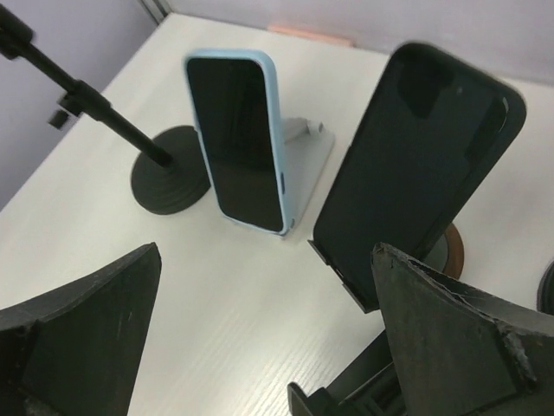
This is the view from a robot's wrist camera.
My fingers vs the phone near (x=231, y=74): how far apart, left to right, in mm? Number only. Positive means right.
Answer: -24
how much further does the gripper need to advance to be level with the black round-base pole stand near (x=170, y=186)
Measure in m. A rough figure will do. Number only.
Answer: 0.19
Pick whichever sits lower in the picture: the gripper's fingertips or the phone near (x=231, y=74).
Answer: the gripper's fingertips
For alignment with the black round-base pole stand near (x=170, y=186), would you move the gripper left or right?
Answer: left
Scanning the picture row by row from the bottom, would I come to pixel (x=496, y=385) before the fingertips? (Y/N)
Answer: Y
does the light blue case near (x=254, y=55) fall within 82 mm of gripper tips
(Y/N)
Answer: N
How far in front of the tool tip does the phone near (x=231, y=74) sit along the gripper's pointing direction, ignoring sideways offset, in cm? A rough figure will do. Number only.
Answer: 15
